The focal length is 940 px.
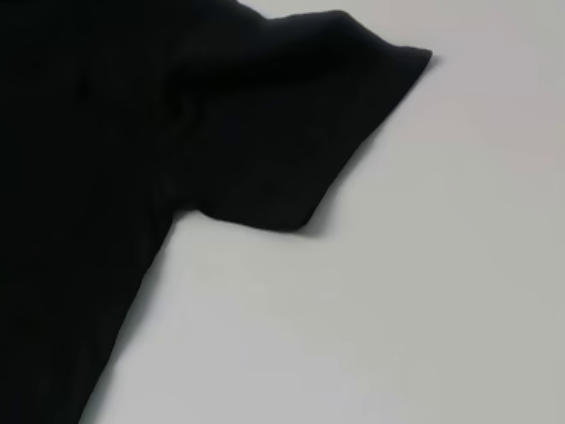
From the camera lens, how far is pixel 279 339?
45.0 centimetres

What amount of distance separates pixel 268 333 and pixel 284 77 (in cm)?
19.9

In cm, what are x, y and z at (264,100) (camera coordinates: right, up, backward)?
(-1.1, 6.8, -57.7)

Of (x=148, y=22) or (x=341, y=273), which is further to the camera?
(x=148, y=22)

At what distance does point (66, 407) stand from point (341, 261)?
0.511ft

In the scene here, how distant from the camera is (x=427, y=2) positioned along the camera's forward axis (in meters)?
0.658

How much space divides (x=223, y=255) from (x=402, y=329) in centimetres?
10.0

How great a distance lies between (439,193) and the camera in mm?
520

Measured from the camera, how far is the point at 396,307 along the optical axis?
0.464 metres

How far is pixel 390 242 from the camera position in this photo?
0.494 metres

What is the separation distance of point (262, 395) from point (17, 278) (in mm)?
144

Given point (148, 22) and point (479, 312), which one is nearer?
point (479, 312)

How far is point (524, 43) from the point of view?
0.621 metres

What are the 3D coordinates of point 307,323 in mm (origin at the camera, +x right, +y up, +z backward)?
(12, -54, -458)

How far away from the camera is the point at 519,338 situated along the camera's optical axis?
1.484 feet

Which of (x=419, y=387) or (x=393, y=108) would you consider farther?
(x=393, y=108)

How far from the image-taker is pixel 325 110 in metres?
0.572

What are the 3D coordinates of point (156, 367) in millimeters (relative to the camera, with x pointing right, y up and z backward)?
(-59, -73, -439)

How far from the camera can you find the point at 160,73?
23.28 inches

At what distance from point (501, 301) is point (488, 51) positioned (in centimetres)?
21.0

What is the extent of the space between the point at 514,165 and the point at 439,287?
0.103 m
